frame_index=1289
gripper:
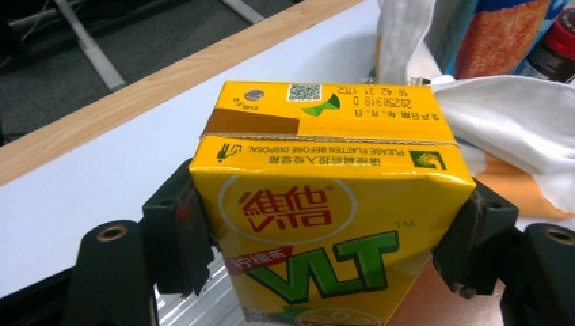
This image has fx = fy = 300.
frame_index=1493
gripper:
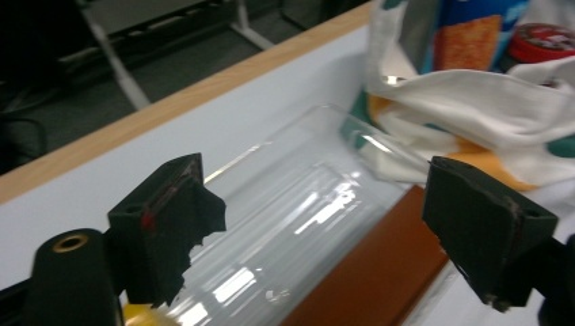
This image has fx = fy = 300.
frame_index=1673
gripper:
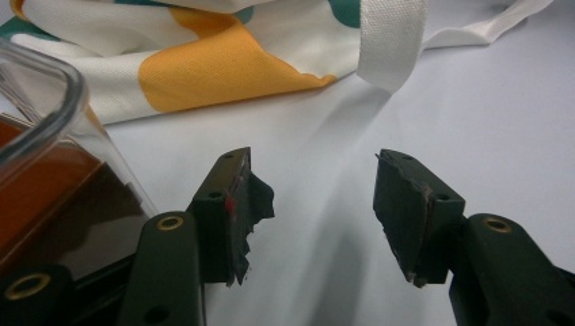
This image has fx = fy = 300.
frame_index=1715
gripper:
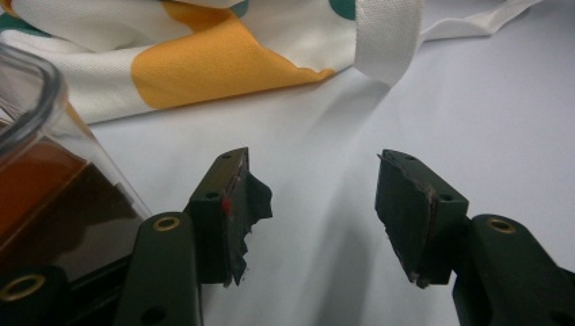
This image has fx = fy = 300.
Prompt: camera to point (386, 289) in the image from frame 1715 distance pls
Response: The depth is 4.2 inches.

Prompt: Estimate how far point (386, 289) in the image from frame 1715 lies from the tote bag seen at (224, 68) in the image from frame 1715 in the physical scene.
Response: Straight line: 4.4 inches.

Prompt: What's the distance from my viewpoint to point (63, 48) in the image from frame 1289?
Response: Somewhere near 56.1 inches.

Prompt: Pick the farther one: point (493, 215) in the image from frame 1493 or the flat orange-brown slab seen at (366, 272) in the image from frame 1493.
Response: I'd go with the flat orange-brown slab seen at (366, 272) in the image from frame 1493.

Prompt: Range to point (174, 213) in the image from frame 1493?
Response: 3.0 inches or so.

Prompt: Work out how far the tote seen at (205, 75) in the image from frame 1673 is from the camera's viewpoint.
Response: Somewhere near 5.3 inches.

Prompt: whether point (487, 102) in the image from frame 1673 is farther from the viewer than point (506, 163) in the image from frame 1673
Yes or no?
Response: yes

